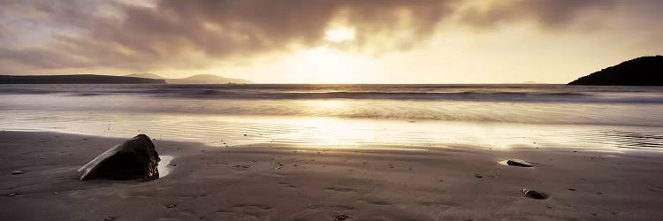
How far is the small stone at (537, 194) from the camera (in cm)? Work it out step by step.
Edge pixels: (522, 191), (549, 197)
True span ≈ 32.7 cm
Span in the image = √((549 - 522)² + (197 - 191)²) = 28 px
Focal length ≈ 340 px
Distance = focal length · true span / span in the image = 340 · 32.7 / 28 = 397.1 cm
